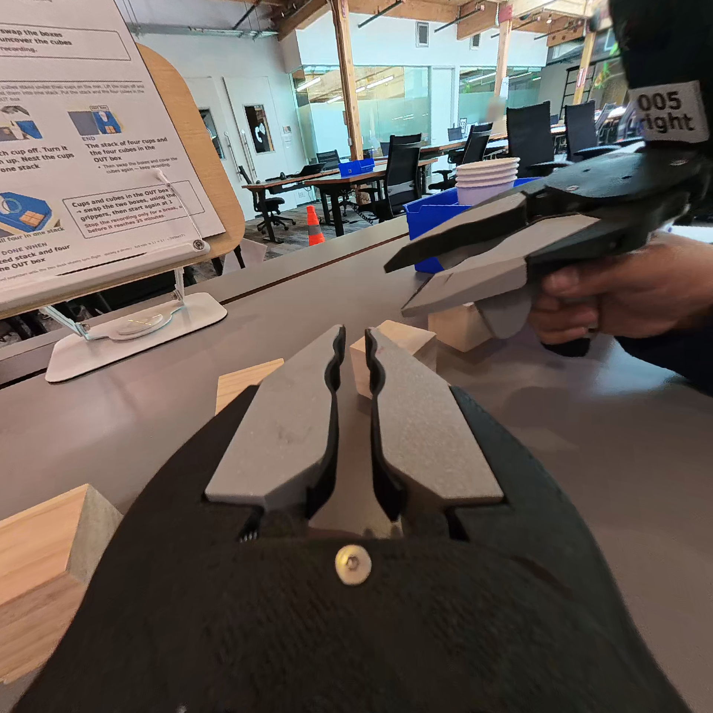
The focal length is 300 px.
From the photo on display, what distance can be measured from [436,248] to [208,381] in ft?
0.86

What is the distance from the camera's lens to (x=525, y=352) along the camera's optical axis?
28.3cm

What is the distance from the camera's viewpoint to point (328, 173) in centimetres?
404.2

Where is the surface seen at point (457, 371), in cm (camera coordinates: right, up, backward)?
(9.2, -1.4, -27.4)

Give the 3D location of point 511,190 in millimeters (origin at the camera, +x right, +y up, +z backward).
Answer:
(110, 117, -211)

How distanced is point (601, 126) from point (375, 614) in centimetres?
694.5

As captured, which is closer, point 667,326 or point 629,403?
point 667,326

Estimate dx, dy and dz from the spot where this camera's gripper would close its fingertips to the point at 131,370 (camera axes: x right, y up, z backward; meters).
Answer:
(-0.270, -0.032, -0.207)

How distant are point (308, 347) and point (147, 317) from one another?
46.0 centimetres

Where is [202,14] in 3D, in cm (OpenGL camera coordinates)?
(-244.2, 542.9, -474.6)

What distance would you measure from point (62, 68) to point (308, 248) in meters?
0.46

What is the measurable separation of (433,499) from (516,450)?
0.03 meters

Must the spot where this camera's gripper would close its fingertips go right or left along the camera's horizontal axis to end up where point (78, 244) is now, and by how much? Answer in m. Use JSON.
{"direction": "left", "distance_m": 0.288}

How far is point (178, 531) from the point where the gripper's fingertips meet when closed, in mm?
112

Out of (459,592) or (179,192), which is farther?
(179,192)

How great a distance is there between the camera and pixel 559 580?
5.1 cm

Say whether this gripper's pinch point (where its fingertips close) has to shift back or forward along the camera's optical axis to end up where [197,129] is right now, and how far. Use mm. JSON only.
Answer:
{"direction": "forward", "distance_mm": 219}

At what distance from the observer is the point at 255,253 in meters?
2.36

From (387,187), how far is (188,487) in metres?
3.20

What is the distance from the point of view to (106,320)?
0.51 meters

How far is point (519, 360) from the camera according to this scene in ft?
0.90

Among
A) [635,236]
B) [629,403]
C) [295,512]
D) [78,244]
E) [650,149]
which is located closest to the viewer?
[295,512]

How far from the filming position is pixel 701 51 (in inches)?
4.72

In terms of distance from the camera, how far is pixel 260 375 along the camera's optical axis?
0.741 feet

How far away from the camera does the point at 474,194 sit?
1.501 feet

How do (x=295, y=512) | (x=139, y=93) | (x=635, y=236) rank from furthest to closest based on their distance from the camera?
(x=139, y=93) → (x=635, y=236) → (x=295, y=512)

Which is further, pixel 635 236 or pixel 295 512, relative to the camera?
pixel 635 236
